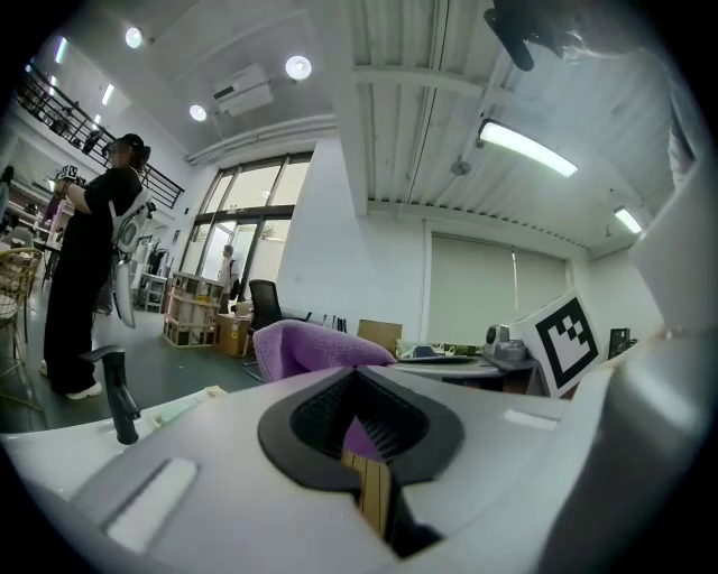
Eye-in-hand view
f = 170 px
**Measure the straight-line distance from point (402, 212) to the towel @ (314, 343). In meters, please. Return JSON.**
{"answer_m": 2.725}

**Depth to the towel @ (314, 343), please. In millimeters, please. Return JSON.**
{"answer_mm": 152}

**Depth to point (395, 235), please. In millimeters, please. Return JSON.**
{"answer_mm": 2551}

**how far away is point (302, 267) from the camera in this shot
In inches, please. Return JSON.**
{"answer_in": 102.4}

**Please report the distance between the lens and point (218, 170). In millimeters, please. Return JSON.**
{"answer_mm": 3810}

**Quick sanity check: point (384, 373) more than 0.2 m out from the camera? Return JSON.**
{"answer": false}

